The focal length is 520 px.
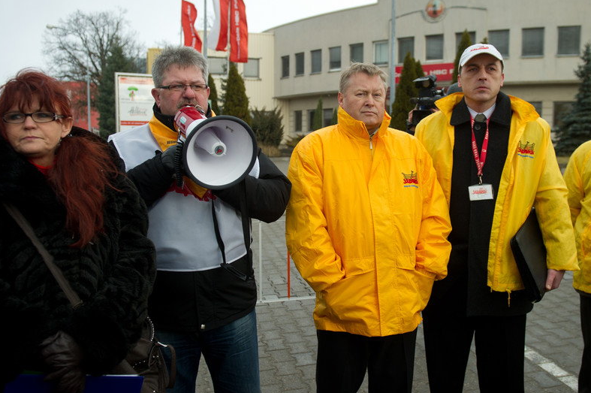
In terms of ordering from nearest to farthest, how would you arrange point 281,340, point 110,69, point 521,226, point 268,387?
point 521,226, point 268,387, point 281,340, point 110,69

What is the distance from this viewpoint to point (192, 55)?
249 cm

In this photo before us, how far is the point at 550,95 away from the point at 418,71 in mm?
17177

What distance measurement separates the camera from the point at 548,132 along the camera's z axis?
2652 millimetres

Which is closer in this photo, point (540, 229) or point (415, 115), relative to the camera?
point (540, 229)

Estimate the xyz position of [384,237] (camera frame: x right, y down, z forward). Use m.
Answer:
(0.44, 0.20, 2.56)

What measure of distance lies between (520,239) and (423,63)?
109ft

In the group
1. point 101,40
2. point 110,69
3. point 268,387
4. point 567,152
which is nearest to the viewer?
point 268,387

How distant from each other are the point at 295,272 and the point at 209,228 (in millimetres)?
5118

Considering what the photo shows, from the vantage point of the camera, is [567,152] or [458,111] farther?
[567,152]

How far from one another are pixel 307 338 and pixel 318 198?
2.68 metres

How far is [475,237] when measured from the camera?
272 cm

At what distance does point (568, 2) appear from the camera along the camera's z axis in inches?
1212

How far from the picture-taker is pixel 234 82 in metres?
25.1

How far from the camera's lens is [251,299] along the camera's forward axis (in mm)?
2523

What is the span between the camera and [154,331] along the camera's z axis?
90.0 inches

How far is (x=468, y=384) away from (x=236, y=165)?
2.73 metres

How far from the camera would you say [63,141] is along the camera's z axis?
204 centimetres

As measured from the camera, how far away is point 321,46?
37.7m

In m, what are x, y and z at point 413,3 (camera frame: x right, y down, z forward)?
(7.73, -12.64, 33.91)

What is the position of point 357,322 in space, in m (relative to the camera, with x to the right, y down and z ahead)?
(0.31, 0.63, 2.56)

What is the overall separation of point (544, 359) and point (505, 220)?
2262mm

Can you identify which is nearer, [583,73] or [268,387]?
[268,387]
